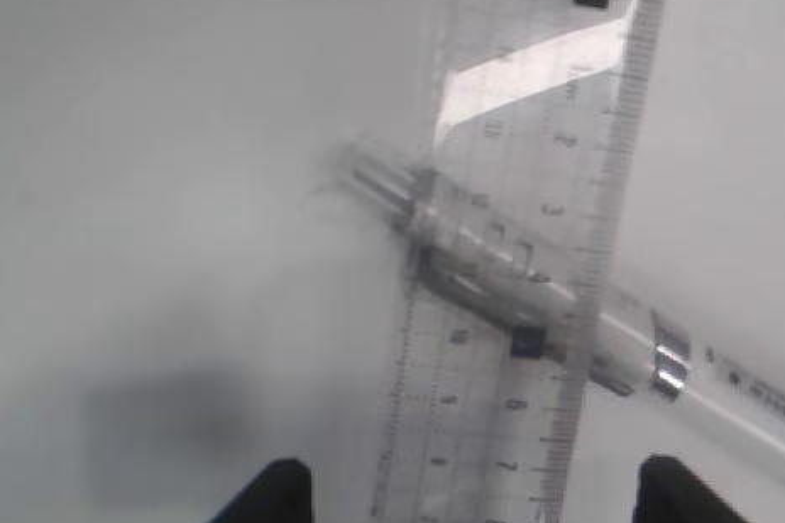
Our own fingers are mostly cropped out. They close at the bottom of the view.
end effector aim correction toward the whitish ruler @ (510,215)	Right 5 millimeters, up 41 millimeters.
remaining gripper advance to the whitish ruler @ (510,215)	15 millimeters.
